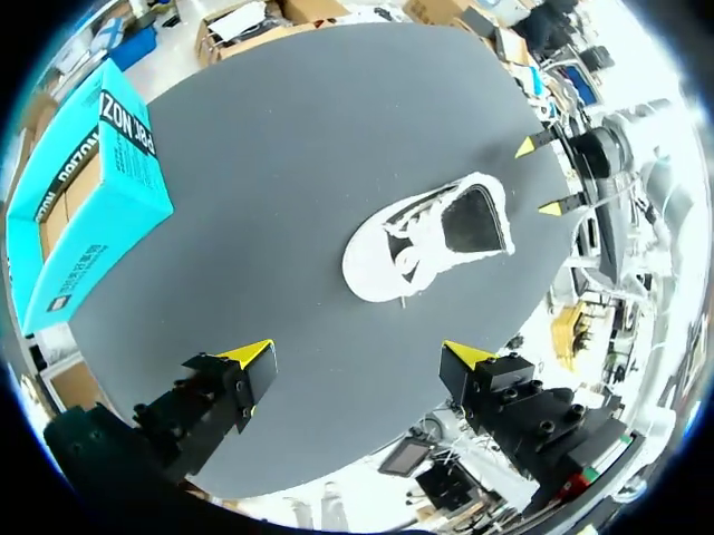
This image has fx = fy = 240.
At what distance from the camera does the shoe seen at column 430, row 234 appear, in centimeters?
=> 22.9 centimeters
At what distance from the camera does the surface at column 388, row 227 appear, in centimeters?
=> 24.9 centimeters
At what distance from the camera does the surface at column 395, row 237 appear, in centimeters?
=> 24.5 centimeters
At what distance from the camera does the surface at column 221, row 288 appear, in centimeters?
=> 24.7 centimeters
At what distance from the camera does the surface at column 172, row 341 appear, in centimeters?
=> 22.6 centimeters
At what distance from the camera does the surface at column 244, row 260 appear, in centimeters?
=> 25.5 centimeters
